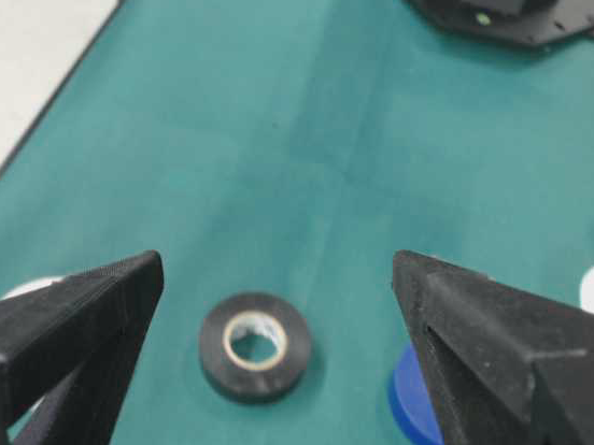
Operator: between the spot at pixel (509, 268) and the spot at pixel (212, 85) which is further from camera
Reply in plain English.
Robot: Measured from the camera, the farther of the spot at pixel (509, 268) and the spot at pixel (212, 85) is the spot at pixel (212, 85).
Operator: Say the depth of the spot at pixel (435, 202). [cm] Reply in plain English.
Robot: The spot at pixel (435, 202) appears at a camera distance of 50.2 cm.
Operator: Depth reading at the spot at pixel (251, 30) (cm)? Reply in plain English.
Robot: Judging by eye, the spot at pixel (251, 30) is 59.7 cm from the camera.
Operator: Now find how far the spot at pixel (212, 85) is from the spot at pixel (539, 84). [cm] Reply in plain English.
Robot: Measured in 3D, the distance from the spot at pixel (539, 84) to the spot at pixel (212, 85) is 27.7 cm.
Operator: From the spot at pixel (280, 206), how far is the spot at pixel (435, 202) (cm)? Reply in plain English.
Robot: From the spot at pixel (280, 206) to the spot at pixel (435, 202) it is 11.2 cm.
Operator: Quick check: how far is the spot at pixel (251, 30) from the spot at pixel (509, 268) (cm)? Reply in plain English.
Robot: Measured in 3D, the distance from the spot at pixel (251, 30) to the spot at pixel (509, 268) is 29.4 cm.
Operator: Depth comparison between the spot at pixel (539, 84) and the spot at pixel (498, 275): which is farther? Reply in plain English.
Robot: Of the spot at pixel (539, 84) and the spot at pixel (498, 275), the more distant from the viewpoint is the spot at pixel (539, 84).
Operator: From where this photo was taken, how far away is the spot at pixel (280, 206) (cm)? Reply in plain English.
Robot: The distance between the lens and the spot at pixel (280, 206) is 48.2 cm.
